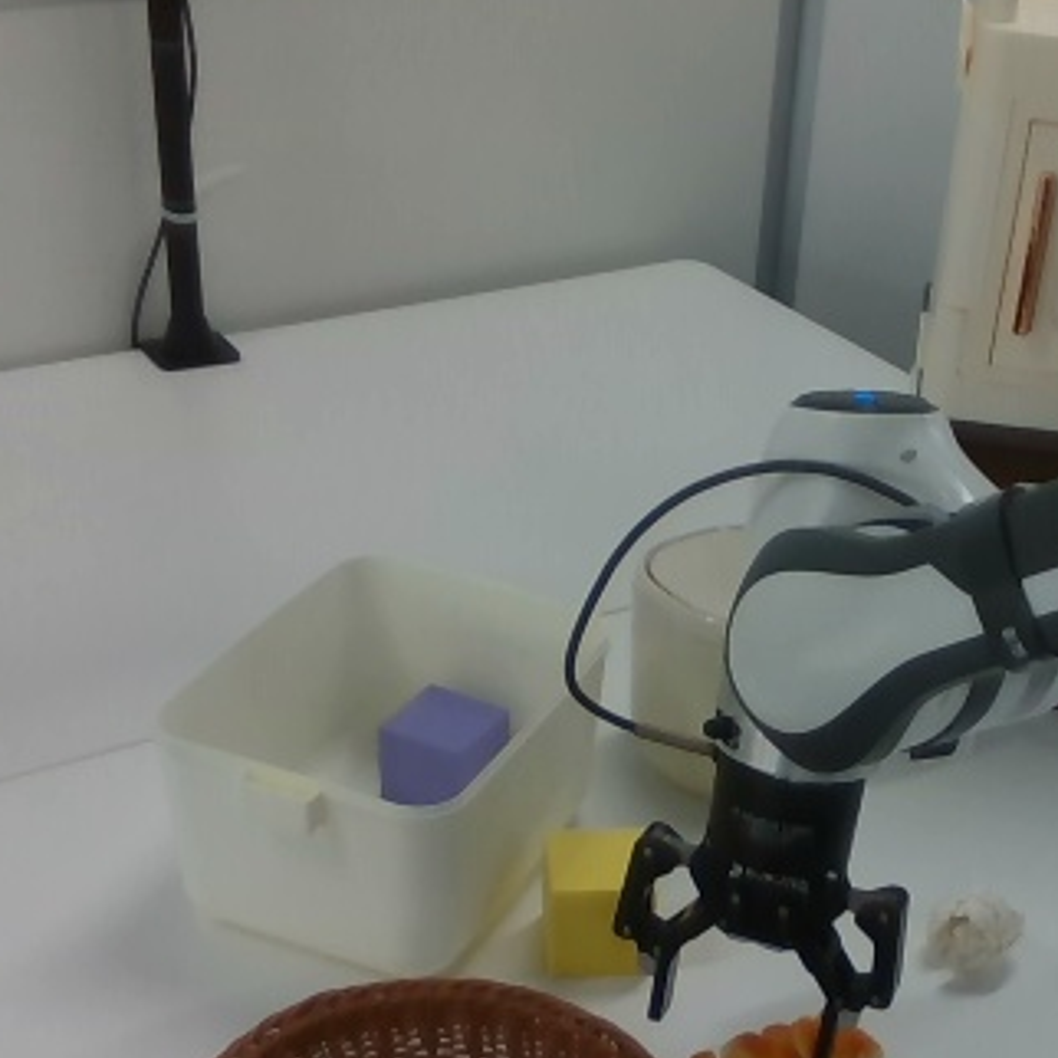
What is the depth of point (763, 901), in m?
1.008
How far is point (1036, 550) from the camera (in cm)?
73.0
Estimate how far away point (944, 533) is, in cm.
75.7
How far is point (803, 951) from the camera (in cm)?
100.6
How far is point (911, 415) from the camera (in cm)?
88.6
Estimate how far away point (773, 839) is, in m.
0.966
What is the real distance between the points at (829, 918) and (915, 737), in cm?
20.0
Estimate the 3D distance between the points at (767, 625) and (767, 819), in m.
0.182
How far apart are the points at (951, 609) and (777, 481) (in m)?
0.176
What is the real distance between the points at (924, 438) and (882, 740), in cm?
15.6
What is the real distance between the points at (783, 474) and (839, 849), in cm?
19.3
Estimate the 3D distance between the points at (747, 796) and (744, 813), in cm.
0.9
